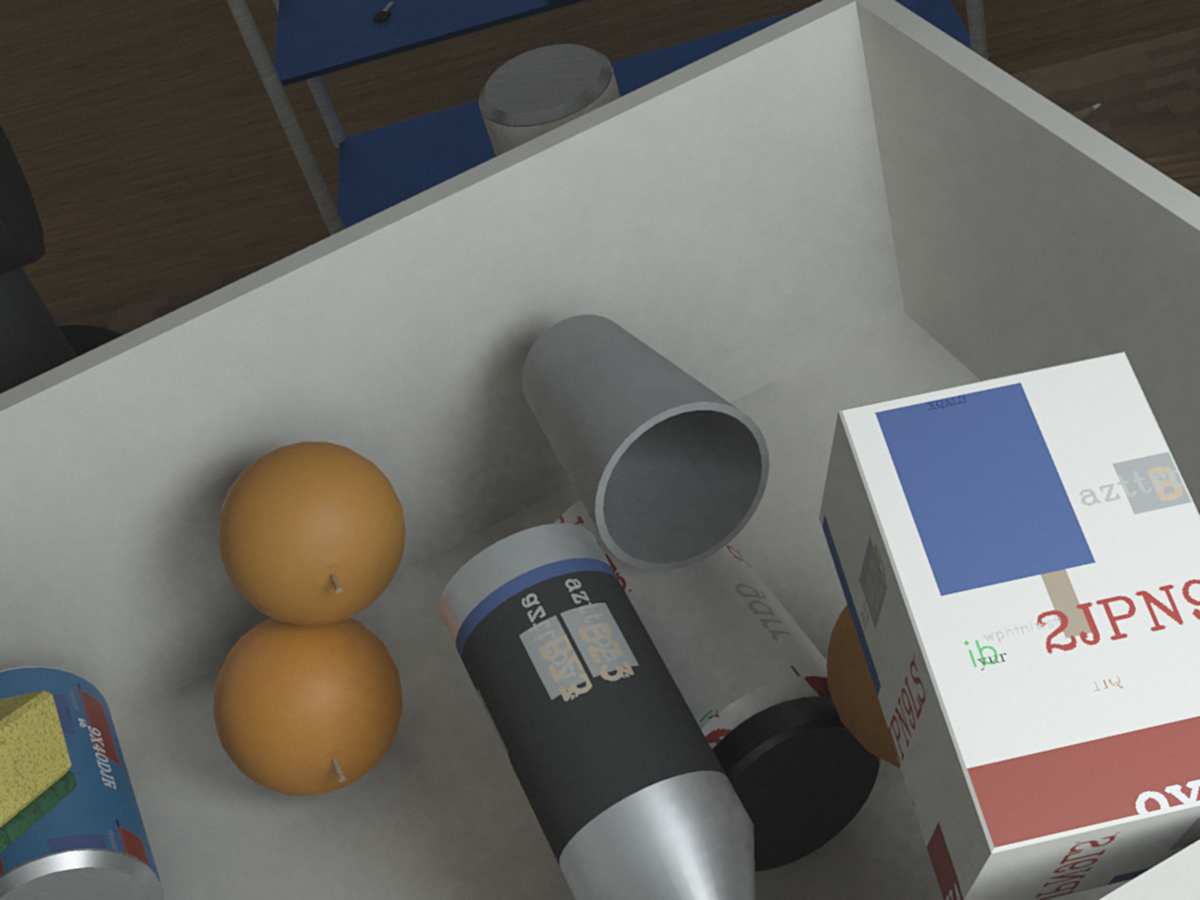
Operator: In terms of depth, which comes first from the camera: the spot at pixel column 875, row 740 or the cup at column 664, row 470?
Robot: The nearer one is the spot at pixel column 875, row 740.
Operator: I'd like to know which is nearer the camera: the spot at pixel column 11, row 713 or the spot at pixel column 308, row 783.
Robot: The spot at pixel column 11, row 713 is nearer the lens.
Operator: For the log: distance between the spot at pixel column 513, row 313 and the cup at column 664, row 470?
Robot: ~0.104 meters
Operator: Distance of the spot at pixel column 482, row 670 from the lens?
Robot: About 0.539 meters from the camera.
Operator: Find the depth of the spot at pixel column 483, row 880.
Robot: 0.615 meters, roughly.
Operator: How far is it from the spot at pixel column 875, row 740 over to the spot at pixel column 753, row 70?
Robot: Somewhere around 0.288 meters.
Operator: How much distance lies between the spot at pixel column 482, row 670 and the spot at pixel column 308, row 783, point to point?
Robot: Estimated: 0.129 meters.
